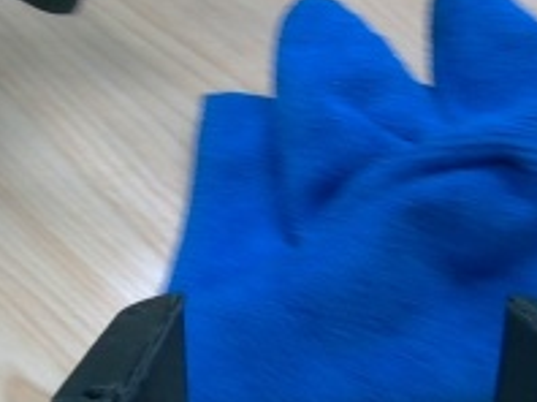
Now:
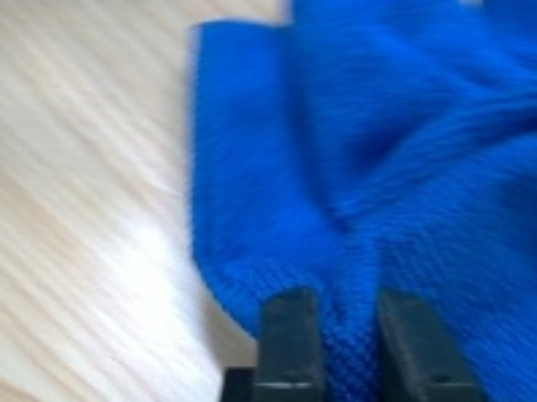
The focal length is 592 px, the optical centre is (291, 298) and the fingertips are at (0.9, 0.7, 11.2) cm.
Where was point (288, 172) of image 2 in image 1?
[264, 210]
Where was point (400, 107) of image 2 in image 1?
[347, 158]
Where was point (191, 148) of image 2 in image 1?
[189, 199]
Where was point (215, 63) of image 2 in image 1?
[214, 126]
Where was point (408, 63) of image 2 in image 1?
[354, 125]
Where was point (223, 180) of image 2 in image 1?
[209, 218]
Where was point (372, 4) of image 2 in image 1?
[335, 80]
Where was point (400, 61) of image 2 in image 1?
[348, 123]
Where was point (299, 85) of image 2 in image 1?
[276, 143]
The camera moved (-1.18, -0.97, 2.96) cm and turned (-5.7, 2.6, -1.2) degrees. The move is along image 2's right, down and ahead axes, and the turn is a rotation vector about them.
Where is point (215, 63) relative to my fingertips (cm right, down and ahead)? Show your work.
Match in image 1: (214, 126)
Lens distortion: small
Corrected for the turn = (214, 126) rotated by (5.7, -2.6, 1.2) degrees = (188, 57)
Shift in x = 188 − 215 = -27 px
Pixels from centre = 188 − 291 = -103 px
Depth = (focal length × move right − pixels from centre × move ahead) / shift = (592 × (-1.18) − (-103) × 2.96) / (-27) = (-698.56 − (-304.88)) / (-27) = -393.68 / (-27) = 14.6 cm
Right of the camera = (x − centre x) × depth / focal length = (215 − 291) × 14.6 / 592 = -1.9 cm
Down from the camera = (y − centre y) × depth / focal length = (63 − 298) × 14.6 / 592 = -5.8 cm
Offset = (right, down, depth) − fingertips = (-1.9, -5.8, 14.6) − (0.9, 0.7, 11.2) = (-2.8, -6.5, 3.4) cm
If I closed now, would that point be between the fingertips? no
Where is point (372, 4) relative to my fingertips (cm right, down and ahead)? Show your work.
Match in image 1: (335, 80)
Lens distortion: small
Corrected for the turn = (335, 80) rotated by (5.7, -2.6, 1.2) degrees = (315, 12)
Shift in x = 315 − 372 = -57 px
Pixels from centre = 315 − 291 = 24 px
Depth = (focal length × move right − pixels from centre × move ahead) / shift = (592 × (-1.18) − 24 × 2.96) / (-57) = (-698.56 − 71.04) / (-57) = -769.6 / (-57) = 13.5 cm
Right of the camera = (x − centre x) × depth / focal length = (372 − 291) × 13.5 / 592 = 1.8 cm
Down from the camera = (y − centre y) × depth / focal length = (4 − 298) × 13.5 / 592 = -6.7 cm
Offset = (right, down, depth) − fingertips = (1.8, -6.7, 13.5) − (0.9, 0.7, 11.2) = (0.9, -7.4, 2.3) cm
If I closed now, would that point be between the fingertips? no
